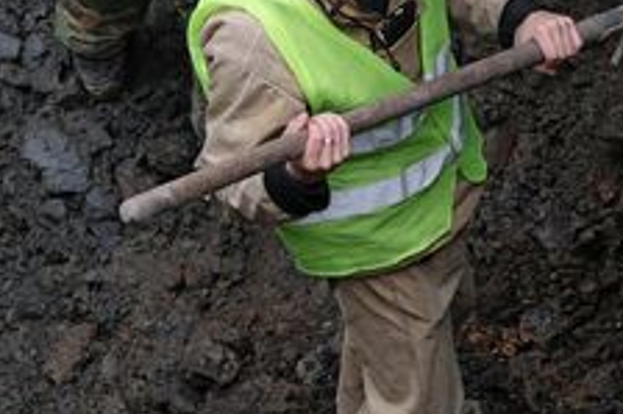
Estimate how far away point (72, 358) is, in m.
5.32
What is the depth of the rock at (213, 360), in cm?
515.6
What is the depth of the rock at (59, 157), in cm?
580.5
